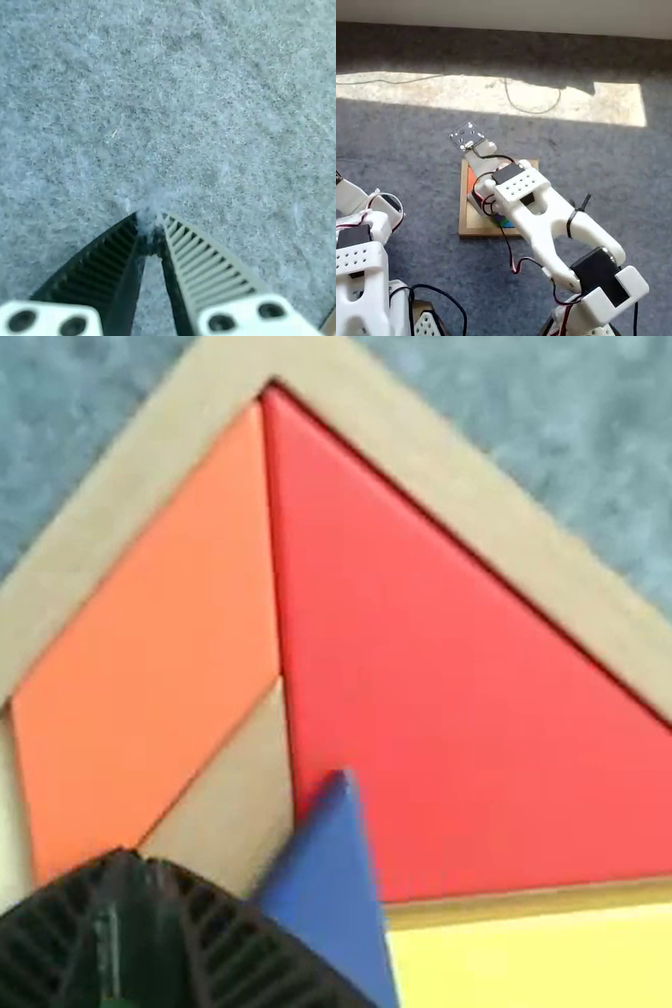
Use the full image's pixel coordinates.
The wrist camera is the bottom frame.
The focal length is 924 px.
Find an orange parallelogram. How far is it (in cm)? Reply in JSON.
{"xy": [148, 674], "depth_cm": 11.9}
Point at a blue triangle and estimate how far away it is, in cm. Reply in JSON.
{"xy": [338, 877], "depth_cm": 11.6}
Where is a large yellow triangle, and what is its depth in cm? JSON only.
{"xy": [570, 1001], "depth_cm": 12.6}
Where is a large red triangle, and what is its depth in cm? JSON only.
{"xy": [467, 706], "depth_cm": 12.0}
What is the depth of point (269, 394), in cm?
11.5
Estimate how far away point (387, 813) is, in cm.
12.2
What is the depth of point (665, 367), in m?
0.123
